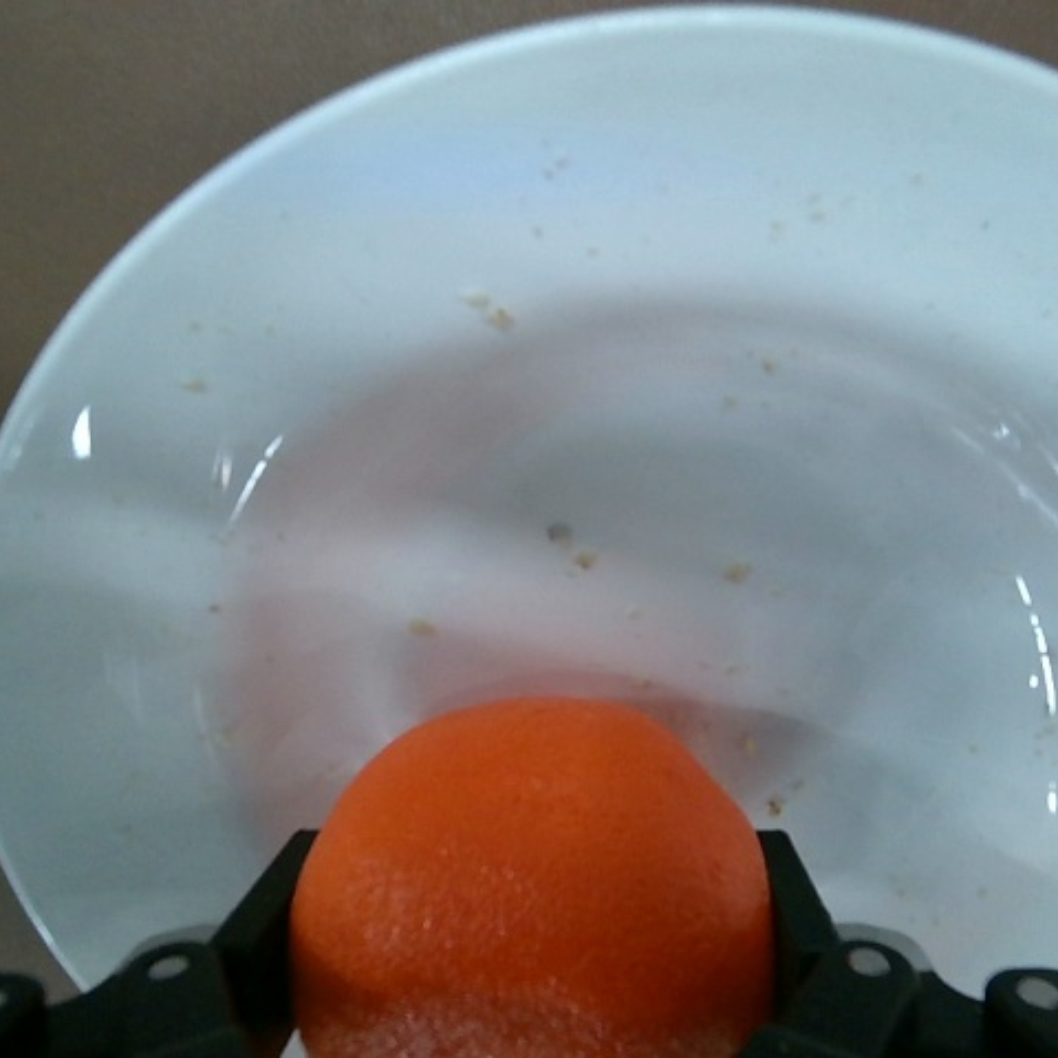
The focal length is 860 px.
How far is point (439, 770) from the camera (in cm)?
12.7
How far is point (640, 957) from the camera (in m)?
0.11
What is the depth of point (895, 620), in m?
0.15
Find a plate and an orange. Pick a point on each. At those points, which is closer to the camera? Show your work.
Plate: pixel (796, 384), depth ~ 13.8 cm
Orange: pixel (532, 882), depth ~ 11.2 cm
Compare the depths: 11.2 < 13.8
Closer: orange
